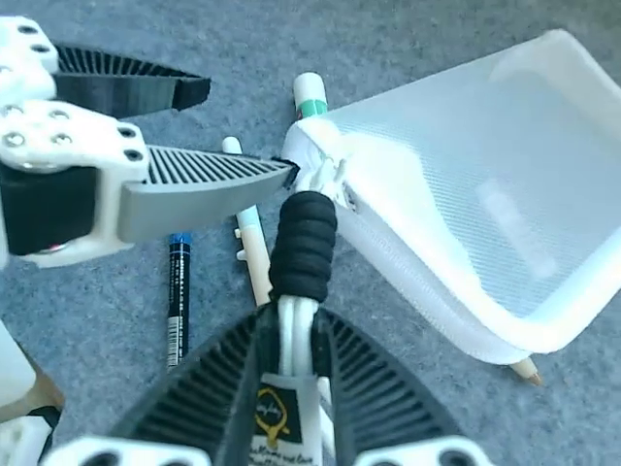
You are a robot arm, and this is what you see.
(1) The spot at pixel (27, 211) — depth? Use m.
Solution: 0.102 m
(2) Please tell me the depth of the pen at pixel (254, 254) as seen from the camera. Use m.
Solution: 0.238 m
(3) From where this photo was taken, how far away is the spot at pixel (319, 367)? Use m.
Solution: 0.118 m
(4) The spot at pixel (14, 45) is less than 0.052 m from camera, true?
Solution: No
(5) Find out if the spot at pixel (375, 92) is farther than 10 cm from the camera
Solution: Yes
